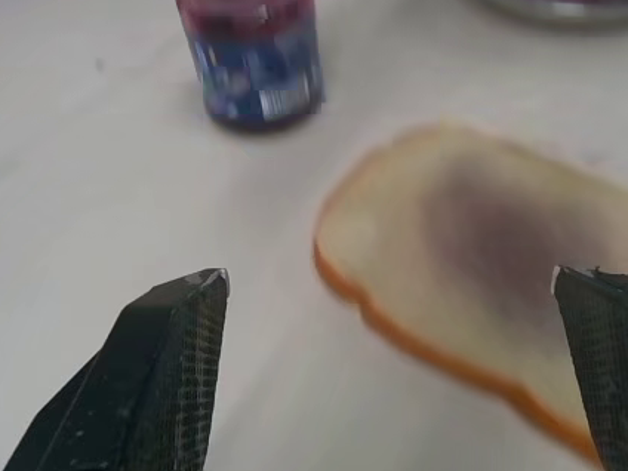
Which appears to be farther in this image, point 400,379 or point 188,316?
point 400,379

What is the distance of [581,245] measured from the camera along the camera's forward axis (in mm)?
204

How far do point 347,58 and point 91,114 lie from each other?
132mm

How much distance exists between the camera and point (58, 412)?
0.065m

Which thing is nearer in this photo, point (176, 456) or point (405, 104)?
point (176, 456)

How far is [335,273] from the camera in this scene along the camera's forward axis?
0.208 m

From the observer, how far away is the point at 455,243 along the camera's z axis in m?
0.209

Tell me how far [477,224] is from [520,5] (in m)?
0.148

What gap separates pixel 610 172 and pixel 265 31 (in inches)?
6.05

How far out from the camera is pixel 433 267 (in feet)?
0.666

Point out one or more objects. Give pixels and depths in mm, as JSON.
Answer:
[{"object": "bread", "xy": [507, 264], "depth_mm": 201}, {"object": "jar", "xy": [248, 17], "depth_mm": 226}]

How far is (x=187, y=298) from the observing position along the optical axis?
0.283 feet

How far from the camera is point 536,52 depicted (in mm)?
297

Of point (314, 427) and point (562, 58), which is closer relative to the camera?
point (314, 427)

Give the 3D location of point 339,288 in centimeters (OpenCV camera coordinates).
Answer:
(0.9, 1.9, 21.1)

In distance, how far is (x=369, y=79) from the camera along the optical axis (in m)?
0.294

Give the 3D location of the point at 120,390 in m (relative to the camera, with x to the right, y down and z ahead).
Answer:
(-0.021, 0.017, 0.066)

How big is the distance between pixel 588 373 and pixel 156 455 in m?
0.066
